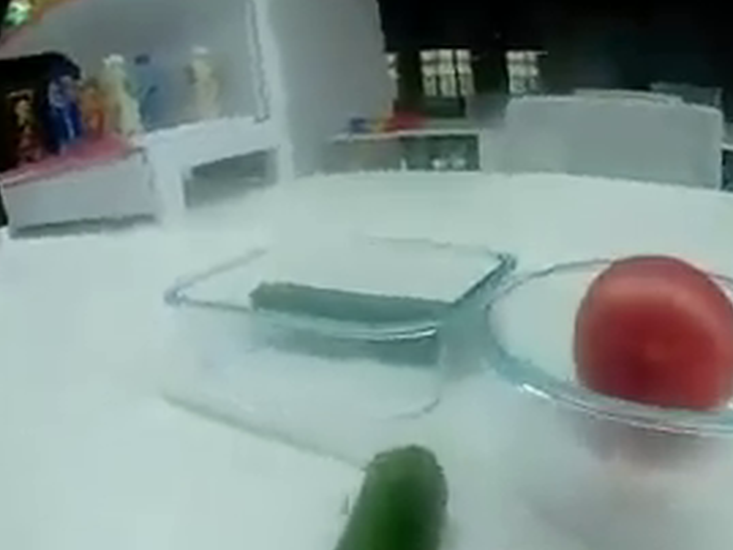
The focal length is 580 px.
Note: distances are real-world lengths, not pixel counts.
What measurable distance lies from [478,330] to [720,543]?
0.14 metres

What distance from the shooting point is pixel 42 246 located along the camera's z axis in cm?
104.8

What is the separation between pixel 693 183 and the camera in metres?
0.96

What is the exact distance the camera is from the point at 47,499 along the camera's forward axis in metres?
0.25

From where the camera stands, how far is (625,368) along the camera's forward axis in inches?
7.09

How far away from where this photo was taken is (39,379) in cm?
39.7

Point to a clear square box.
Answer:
(336, 330)

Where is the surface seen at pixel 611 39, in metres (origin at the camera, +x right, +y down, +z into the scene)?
(1.581, -1.560, 3.226)

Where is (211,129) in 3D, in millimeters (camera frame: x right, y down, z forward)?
(-303, -304, 1109)

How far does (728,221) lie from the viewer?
0.69 metres

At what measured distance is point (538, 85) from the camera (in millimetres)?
3597

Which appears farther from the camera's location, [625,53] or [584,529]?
[625,53]

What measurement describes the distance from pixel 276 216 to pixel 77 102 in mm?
625

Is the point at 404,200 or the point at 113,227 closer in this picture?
the point at 404,200

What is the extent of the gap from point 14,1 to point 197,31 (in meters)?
0.57

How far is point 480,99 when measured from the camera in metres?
3.78

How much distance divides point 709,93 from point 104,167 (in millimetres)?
3413

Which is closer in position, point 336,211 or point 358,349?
point 358,349
